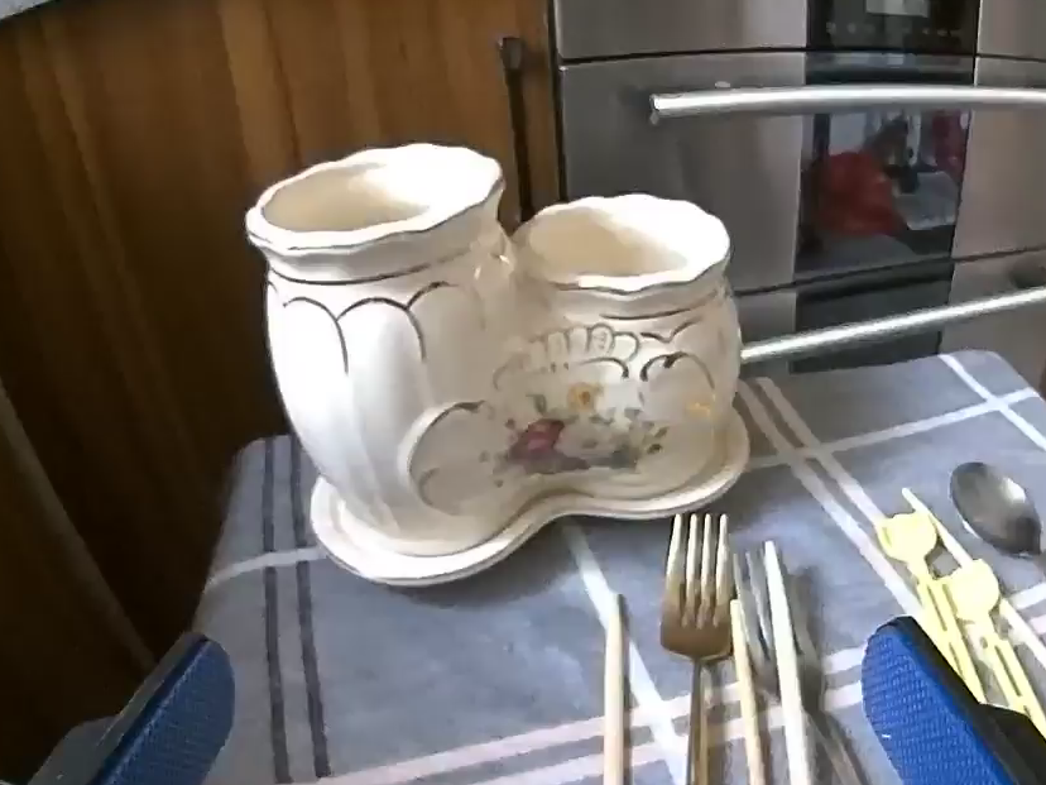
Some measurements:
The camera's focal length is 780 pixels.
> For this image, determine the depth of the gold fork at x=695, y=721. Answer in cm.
Estimated at 24.8 cm.
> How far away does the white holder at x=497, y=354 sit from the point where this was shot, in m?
Close to 0.249 m.
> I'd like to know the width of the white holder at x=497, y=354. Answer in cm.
I'd put it at 16.5 cm.
